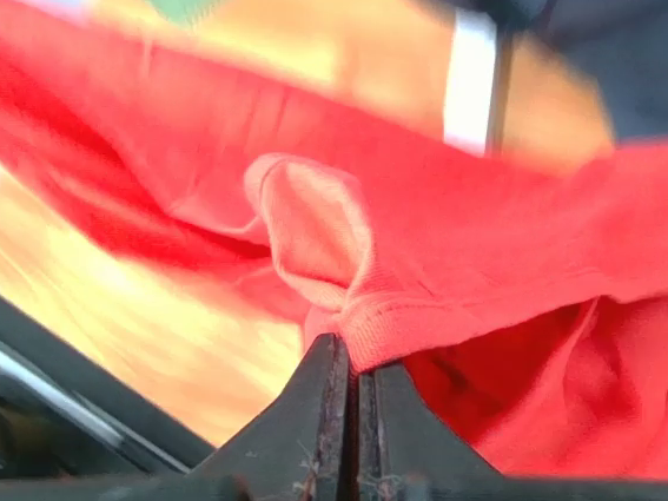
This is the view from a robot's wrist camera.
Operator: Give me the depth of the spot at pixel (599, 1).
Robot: roughly 40.9 cm
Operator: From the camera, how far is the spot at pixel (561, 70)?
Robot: roughly 49.2 cm
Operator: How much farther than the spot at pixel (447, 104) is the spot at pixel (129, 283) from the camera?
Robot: roughly 10.5 cm
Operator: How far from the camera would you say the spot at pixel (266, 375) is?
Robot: roughly 51.9 cm
